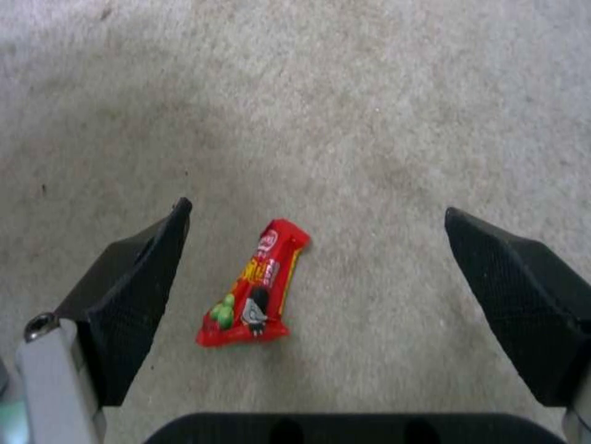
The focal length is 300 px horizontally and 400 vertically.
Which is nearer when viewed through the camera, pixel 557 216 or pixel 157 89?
pixel 557 216

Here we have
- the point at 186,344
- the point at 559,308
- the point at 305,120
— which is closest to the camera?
the point at 559,308

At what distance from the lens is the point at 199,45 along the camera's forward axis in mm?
238

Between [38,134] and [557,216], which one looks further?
[38,134]

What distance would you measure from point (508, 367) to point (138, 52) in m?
0.295

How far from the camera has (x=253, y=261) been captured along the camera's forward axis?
0.569 ft

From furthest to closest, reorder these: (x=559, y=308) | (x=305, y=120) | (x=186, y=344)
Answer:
(x=305, y=120)
(x=186, y=344)
(x=559, y=308)

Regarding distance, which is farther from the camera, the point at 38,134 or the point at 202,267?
the point at 38,134

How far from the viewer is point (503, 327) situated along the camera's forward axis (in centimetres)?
9.0

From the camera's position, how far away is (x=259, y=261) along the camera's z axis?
0.172m

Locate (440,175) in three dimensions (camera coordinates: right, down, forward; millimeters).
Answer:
(89, -23, 185)

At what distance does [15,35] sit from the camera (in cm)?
25.9

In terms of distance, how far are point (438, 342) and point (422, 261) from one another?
0.033m

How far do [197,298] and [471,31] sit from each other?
0.242 meters

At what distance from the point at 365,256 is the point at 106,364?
13.1 cm

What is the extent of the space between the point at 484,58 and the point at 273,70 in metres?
0.154

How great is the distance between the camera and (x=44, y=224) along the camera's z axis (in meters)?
0.190

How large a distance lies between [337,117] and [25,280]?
0.681ft

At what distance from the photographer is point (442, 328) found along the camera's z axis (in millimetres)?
155

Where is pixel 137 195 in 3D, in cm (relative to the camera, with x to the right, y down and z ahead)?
(-10.3, -1.4, 19.4)

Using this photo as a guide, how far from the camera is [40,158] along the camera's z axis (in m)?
0.210

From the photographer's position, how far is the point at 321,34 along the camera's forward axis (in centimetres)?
23.3

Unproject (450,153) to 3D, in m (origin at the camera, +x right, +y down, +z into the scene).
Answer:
(0.098, -0.034, 0.189)
